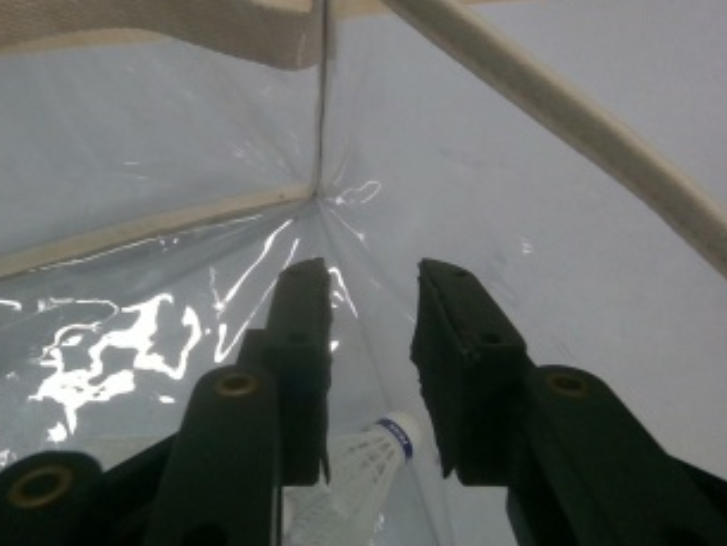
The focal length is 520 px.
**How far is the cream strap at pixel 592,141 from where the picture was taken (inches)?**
4.3 inches

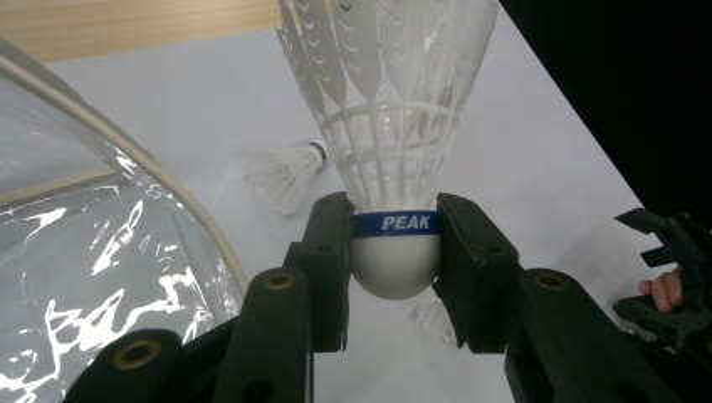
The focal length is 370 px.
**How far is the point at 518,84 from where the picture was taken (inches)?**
20.4 inches

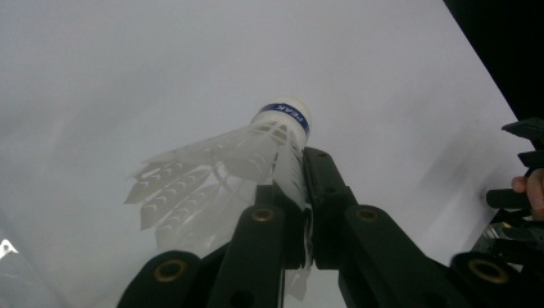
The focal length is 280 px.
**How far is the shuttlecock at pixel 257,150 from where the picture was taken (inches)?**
3.8 inches

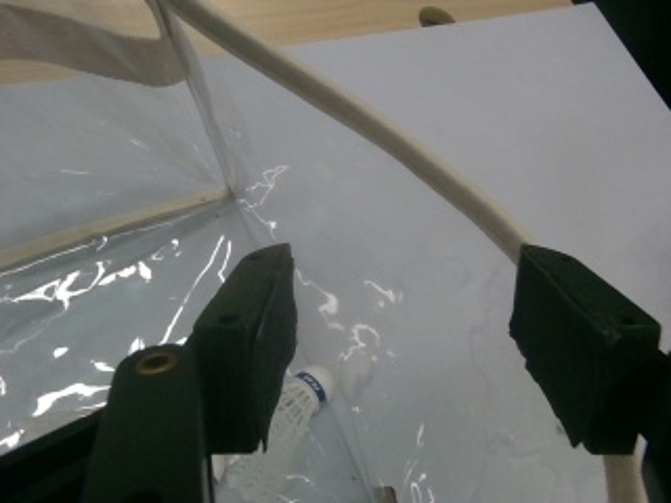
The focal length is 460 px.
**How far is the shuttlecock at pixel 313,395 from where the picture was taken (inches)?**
10.8 inches

